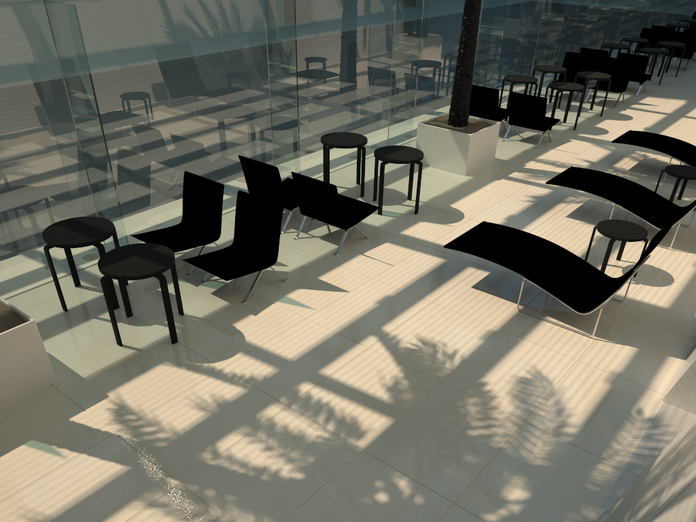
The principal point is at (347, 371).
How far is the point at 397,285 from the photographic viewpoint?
6.74 meters

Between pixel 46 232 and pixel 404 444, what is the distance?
414cm

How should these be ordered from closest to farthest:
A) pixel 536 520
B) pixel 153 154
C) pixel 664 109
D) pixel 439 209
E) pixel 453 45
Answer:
pixel 536 520, pixel 153 154, pixel 439 209, pixel 453 45, pixel 664 109

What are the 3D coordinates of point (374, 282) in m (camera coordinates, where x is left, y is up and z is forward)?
(-0.31, 1.02, 6.78)

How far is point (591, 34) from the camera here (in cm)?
1522

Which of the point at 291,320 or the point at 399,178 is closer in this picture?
the point at 291,320

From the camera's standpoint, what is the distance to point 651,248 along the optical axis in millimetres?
5488

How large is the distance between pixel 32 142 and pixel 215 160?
7.81 feet

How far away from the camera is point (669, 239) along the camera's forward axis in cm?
786

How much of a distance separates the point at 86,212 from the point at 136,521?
412 cm

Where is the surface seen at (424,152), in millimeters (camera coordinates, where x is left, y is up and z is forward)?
(-1284, 3674, 9954)

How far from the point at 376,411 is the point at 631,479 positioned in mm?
2017

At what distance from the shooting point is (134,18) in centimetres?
622

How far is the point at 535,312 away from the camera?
20.7 feet

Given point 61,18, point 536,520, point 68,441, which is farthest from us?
point 61,18

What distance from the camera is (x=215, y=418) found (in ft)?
16.1

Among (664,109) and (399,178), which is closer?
(399,178)

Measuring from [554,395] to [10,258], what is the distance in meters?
5.62

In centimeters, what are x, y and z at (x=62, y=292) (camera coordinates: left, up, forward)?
(291, 80, 604)

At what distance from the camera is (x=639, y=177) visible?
9.76 metres

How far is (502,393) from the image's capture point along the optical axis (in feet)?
17.1

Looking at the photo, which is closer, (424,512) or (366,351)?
(424,512)

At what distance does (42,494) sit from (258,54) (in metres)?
6.10
